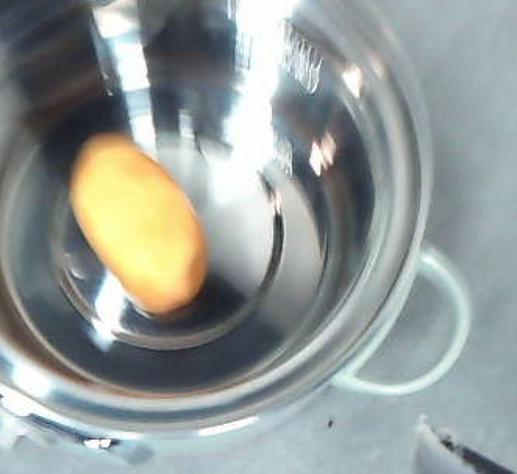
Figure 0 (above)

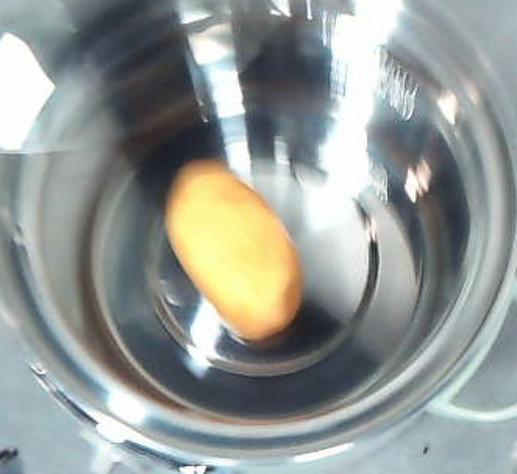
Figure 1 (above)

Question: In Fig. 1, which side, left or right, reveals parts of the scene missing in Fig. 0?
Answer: left

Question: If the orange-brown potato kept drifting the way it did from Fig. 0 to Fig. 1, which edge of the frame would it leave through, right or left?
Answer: right

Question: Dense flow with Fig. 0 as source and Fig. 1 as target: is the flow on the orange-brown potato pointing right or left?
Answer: right

